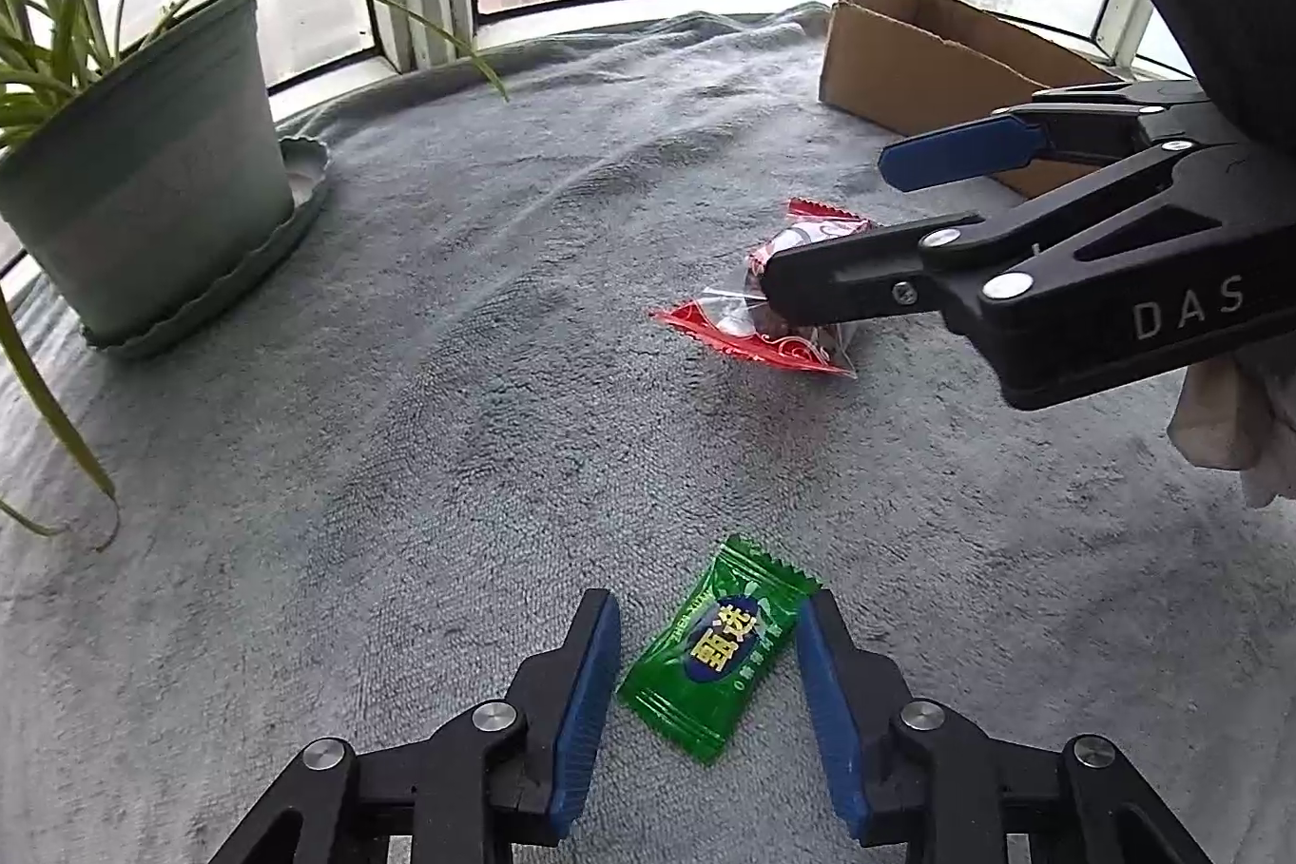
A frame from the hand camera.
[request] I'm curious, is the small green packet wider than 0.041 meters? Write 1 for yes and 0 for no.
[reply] 0
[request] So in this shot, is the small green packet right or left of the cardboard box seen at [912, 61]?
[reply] left
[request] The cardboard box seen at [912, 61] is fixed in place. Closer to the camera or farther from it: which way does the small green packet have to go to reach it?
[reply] farther
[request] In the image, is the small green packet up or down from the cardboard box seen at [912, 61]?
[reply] down
